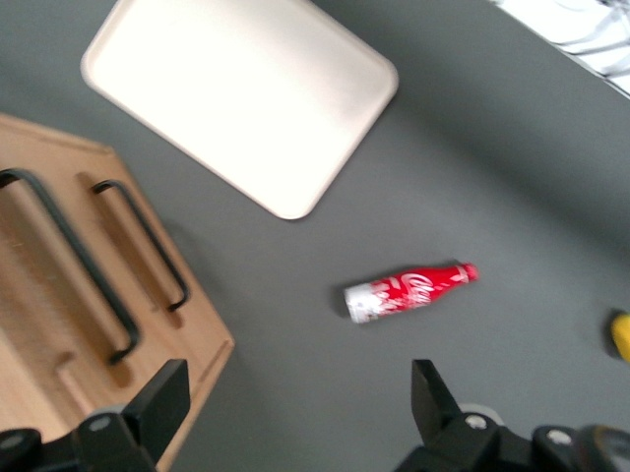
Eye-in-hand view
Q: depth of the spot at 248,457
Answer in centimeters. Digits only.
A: 59.9
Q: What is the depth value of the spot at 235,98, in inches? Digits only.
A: 21.3
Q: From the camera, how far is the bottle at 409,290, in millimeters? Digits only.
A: 532
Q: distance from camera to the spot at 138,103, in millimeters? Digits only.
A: 540
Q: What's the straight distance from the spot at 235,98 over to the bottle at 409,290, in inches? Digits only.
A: 14.5
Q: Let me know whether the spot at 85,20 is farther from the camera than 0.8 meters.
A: No.
